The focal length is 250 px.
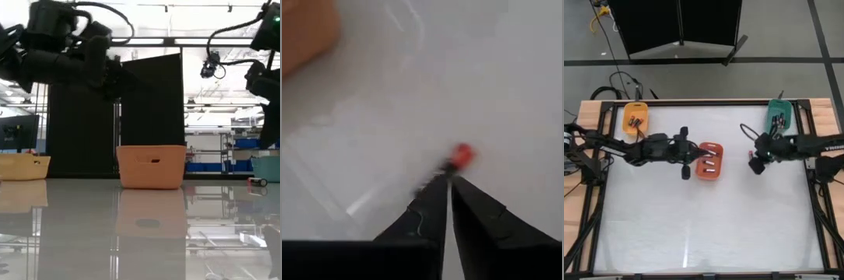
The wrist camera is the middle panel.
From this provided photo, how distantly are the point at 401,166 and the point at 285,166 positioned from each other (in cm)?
8.9

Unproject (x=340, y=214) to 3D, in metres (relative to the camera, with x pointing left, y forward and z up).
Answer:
(0.058, 0.180, -0.053)

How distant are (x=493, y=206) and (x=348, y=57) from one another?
0.593 ft

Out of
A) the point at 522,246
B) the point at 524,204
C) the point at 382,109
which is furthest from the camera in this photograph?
the point at 382,109

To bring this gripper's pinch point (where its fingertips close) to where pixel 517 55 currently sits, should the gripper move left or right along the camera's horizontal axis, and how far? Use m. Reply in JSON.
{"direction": "right", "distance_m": 0.065}

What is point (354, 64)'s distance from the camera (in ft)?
0.679

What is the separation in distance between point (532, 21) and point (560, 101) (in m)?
0.071

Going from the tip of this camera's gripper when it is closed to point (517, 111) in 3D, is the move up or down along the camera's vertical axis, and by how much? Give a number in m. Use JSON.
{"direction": "up", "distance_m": 0.041}

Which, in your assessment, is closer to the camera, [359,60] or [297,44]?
[297,44]

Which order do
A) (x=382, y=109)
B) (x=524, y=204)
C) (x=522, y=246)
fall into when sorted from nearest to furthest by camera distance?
(x=522, y=246) < (x=524, y=204) < (x=382, y=109)

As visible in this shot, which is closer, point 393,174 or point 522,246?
point 522,246

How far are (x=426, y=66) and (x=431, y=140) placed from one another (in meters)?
0.061

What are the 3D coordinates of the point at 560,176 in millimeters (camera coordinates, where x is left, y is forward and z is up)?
(-97, 176, -25)

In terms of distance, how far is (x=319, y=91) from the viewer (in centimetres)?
20.4

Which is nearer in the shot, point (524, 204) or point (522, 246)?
point (522, 246)

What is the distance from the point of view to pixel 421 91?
198 mm

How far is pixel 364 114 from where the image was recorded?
7.73 inches

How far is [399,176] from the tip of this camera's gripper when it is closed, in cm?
8.0

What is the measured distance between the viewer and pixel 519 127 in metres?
0.186

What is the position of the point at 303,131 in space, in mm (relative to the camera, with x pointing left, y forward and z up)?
(93, 197, 7)

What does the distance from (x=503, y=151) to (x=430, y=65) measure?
87 mm

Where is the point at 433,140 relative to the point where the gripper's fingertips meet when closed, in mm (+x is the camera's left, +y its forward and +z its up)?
(2, 79, 19)

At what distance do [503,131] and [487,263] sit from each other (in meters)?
0.138

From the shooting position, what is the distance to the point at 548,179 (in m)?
0.176

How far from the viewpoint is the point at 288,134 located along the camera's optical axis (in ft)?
0.646

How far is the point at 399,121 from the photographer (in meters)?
0.193

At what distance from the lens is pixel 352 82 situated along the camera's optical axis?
0.667 ft
